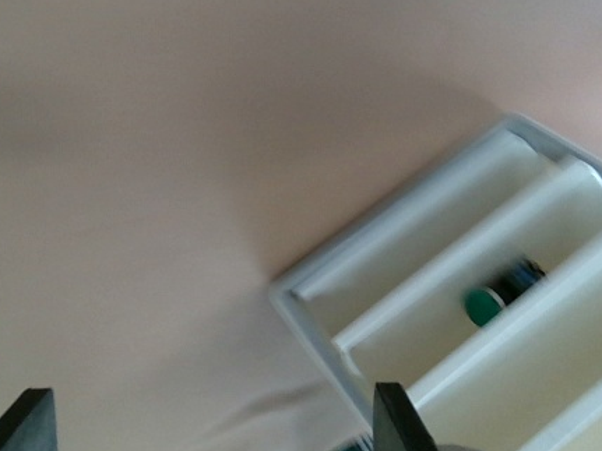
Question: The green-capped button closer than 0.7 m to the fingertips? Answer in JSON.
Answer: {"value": true}

